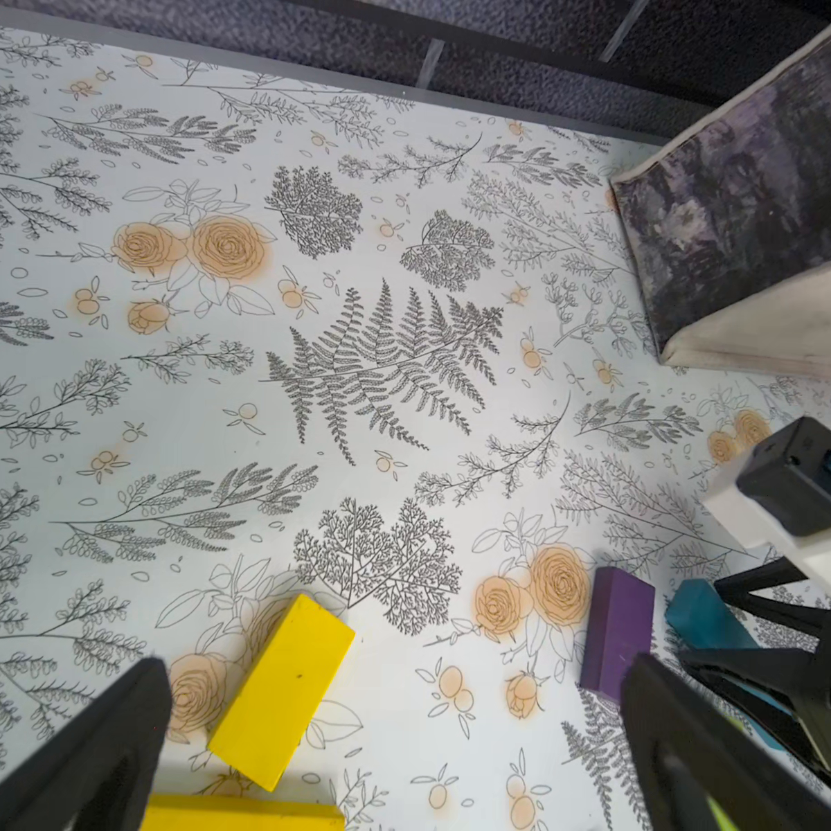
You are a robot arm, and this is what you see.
shift to point the fingers at the short yellow block at [264, 725] - Left 4.8 cm / down 9.3 cm
the short purple block at [619, 633] ahead of fingertips along the tool axis - 10.7 cm
the short purple block at [619, 633] side-to-side offset from the jaws - Right 12.1 cm
the short yellow block at [264, 725] forward separation from the fingertips along the gripper's axis - 4.7 cm
